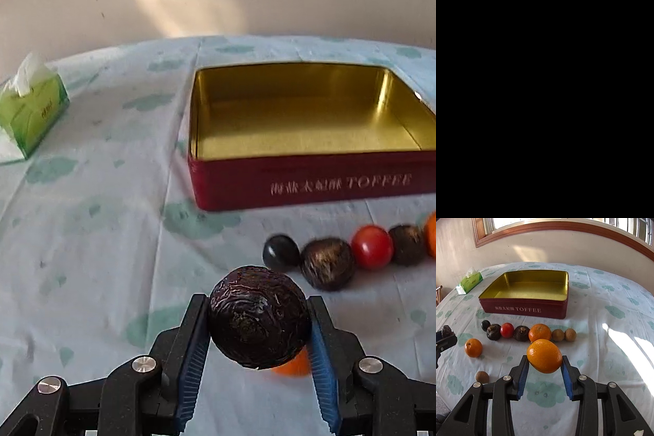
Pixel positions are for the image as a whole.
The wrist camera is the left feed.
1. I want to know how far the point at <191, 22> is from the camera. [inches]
25.2
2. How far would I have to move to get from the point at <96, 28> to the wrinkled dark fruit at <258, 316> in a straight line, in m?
0.807
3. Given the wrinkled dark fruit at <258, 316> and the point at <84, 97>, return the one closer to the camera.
wrinkled dark fruit at <258, 316>
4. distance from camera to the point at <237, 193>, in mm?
242
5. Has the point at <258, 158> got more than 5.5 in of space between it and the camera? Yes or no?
yes
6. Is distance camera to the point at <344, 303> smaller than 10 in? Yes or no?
yes
